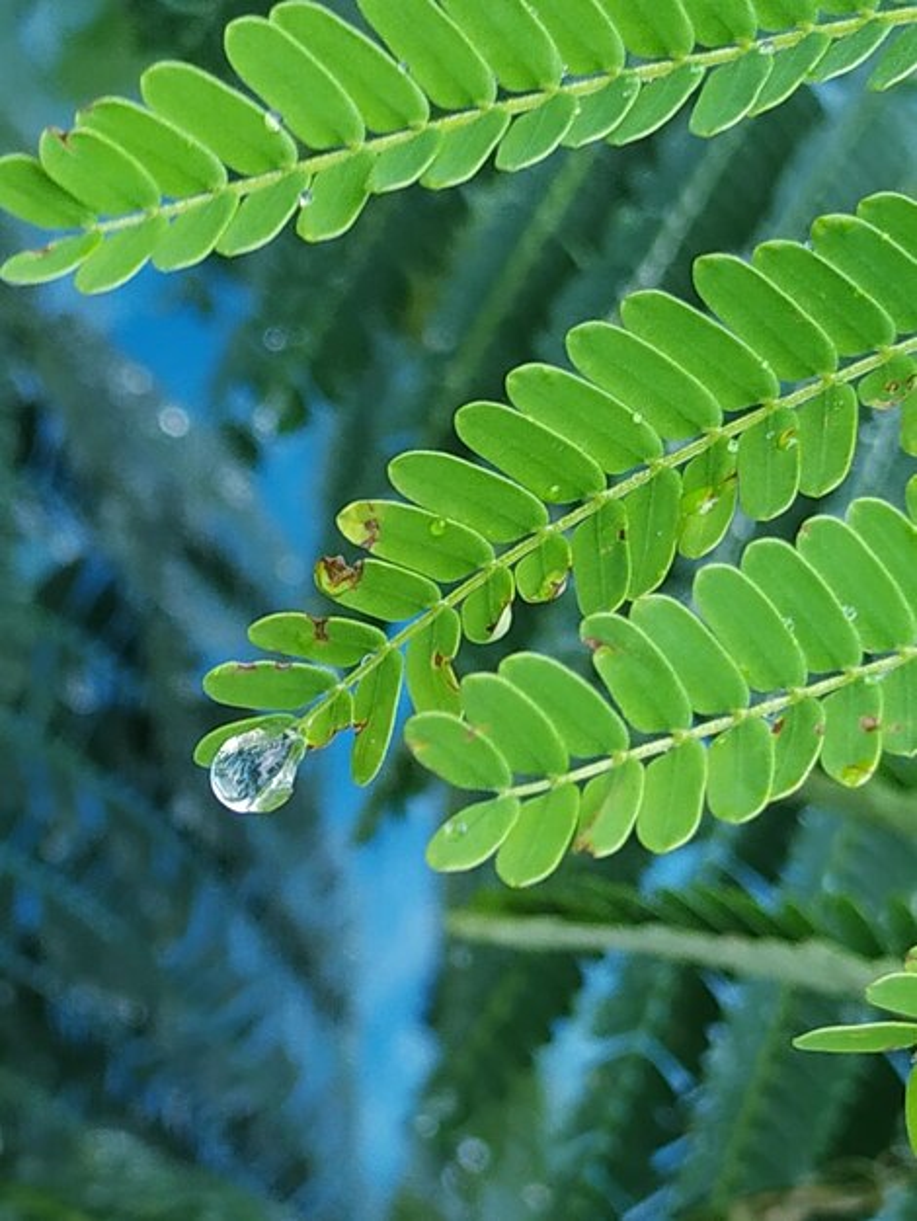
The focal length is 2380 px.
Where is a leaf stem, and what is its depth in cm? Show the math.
Position in the image: (685, 950)
Opposite edges: (447, 919), (892, 970)
Size in the image = sqrt((892 - 447)^2 + (970 - 919)^2) = 448 px
Actual size ≈ 3.0 cm
Depth = focal length * actual size / size in the image = 2380 * 3.0 / 448 = 15.9 cm
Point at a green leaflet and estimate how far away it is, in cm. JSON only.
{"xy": [217, 118], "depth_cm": 11.4}
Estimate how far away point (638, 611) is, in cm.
11.4
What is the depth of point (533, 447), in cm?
11.5
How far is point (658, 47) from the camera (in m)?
0.120
